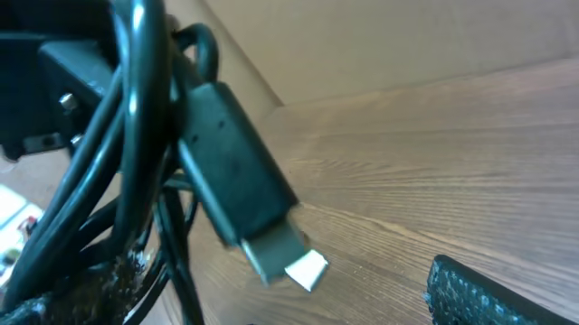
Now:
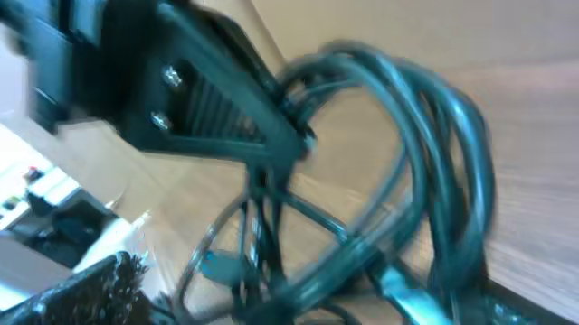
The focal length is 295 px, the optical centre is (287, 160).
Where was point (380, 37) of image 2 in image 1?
[359, 60]
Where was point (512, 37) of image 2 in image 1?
[482, 49]
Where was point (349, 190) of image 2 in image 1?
[347, 212]
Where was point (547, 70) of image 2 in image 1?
[519, 77]
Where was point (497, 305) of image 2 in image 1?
on the gripper
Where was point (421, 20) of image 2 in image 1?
[395, 41]
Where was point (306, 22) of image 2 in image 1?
[288, 52]
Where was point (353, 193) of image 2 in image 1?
[351, 214]
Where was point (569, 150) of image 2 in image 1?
[550, 151]
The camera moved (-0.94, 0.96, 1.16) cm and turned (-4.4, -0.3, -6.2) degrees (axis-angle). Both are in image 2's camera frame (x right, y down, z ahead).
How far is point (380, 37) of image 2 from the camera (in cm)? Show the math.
Same point in image 1: (359, 60)
Lens distortion: small
With the camera's turn undone = (359, 60) rotated by (4.4, 0.3, 6.2) degrees = (375, 43)
Shift in y = 43 − 37 = 6 px, too small to triangulate
Depth ≈ 71.5 cm
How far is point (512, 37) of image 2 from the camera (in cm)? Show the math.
Same point in image 1: (482, 49)
Lens distortion: small
With the camera's turn undone = (482, 49) rotated by (4.4, 0.3, 6.2) degrees = (503, 45)
Shift in x = 503 − 512 = -9 px, too small to triangulate
Depth ≈ 52.5 cm
